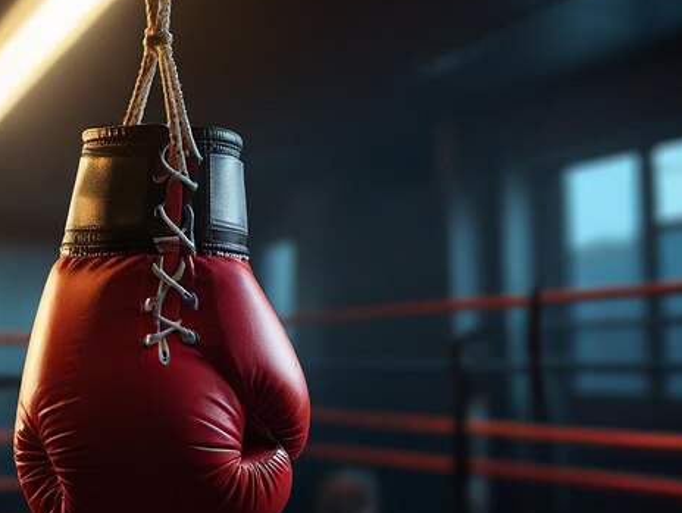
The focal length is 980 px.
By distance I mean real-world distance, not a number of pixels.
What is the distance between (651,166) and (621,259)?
1.53 ft

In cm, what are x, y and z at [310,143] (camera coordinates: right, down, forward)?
(-18, -68, 592)

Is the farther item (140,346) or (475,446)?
(475,446)

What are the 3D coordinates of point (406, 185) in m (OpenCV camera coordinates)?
(0.38, -0.41, 5.78)

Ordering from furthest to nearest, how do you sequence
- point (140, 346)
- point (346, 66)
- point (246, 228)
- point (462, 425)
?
point (346, 66) → point (462, 425) → point (246, 228) → point (140, 346)

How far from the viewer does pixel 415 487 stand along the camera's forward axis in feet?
18.0

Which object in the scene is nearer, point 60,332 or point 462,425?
point 60,332

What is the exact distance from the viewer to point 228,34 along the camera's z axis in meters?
3.85

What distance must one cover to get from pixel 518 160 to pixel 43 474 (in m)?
4.46

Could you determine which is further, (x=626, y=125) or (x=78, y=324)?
(x=626, y=125)

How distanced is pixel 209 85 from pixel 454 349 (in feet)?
5.72

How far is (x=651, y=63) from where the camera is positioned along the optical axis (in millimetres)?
4501

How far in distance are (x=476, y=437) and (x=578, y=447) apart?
484mm

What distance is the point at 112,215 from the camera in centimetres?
96

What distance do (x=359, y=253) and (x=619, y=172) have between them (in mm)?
1875

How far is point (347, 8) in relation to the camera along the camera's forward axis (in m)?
3.56

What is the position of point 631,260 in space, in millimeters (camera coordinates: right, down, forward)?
(1381, 22, 4722)

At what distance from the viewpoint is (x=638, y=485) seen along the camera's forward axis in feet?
9.58

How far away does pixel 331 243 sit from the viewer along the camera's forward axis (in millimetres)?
6372

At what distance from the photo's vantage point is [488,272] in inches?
207

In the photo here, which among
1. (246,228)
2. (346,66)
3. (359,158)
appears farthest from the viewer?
(359,158)

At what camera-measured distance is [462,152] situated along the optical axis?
5.39 meters

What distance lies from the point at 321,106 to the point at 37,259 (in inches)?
117
